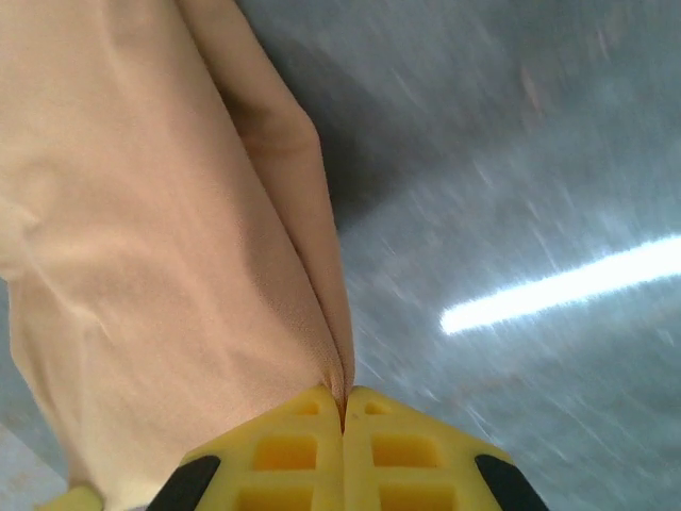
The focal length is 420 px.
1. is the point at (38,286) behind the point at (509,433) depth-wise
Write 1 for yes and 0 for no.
1
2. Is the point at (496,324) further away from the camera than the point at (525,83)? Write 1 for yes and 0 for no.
1
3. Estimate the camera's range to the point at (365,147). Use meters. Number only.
0.122
